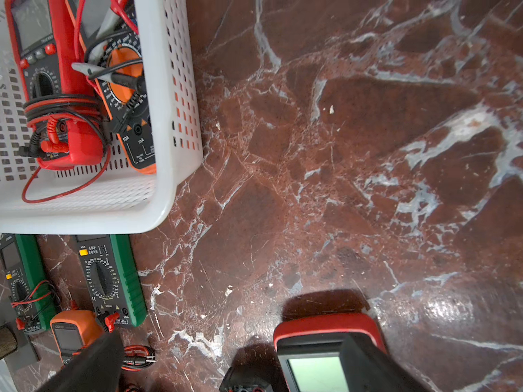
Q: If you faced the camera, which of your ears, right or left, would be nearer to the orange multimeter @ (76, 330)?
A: Right
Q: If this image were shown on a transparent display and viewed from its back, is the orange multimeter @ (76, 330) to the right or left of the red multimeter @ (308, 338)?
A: Right
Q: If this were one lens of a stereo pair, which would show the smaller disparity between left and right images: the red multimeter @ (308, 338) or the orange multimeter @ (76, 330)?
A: The orange multimeter
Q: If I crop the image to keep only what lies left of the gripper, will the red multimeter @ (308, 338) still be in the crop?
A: No
